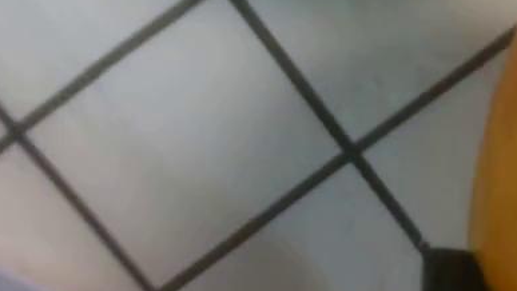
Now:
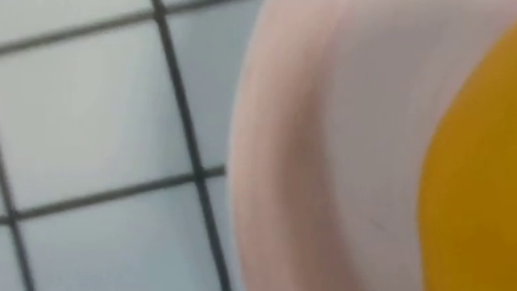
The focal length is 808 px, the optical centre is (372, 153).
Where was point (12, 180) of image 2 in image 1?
out of view
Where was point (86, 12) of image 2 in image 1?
out of view
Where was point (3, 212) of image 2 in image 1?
out of view
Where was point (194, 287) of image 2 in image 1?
out of view
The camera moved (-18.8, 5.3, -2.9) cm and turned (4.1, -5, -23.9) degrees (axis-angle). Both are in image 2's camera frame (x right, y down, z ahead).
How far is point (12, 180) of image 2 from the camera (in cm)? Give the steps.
Same point in image 1: out of view, so can't triangulate
Depth by eye ≈ 20.9 cm
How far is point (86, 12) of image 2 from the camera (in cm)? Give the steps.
Same point in image 1: out of view, so can't triangulate
Depth by eye ≈ 20.6 cm
